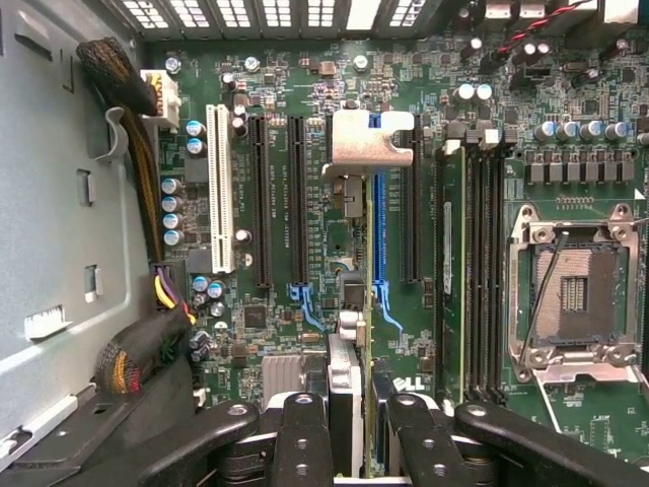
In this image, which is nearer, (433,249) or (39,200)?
(39,200)

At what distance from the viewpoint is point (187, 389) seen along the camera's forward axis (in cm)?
19.3

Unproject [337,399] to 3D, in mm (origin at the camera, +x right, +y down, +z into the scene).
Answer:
(4, 46, 121)

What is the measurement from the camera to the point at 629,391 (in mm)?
236

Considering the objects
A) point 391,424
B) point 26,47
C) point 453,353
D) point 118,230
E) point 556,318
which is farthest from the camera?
point 556,318

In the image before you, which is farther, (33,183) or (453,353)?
(453,353)

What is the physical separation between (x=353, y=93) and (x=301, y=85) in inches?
1.11

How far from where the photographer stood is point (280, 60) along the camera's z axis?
0.700 feet

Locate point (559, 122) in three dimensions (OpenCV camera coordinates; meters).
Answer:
(0.131, -0.070, 0.220)

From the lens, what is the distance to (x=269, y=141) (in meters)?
0.22

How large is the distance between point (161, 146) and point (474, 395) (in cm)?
22.0

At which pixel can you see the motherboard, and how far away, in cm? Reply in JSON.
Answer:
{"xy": [487, 91], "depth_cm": 21.0}

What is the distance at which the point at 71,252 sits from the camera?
5.82 inches

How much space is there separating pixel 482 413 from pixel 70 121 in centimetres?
16.9

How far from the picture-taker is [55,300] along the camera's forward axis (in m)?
0.14

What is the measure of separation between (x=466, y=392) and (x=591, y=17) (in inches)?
8.06

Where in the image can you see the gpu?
(347,305)

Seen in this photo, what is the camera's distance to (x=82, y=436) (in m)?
0.12

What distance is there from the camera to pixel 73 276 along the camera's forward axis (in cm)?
14.9
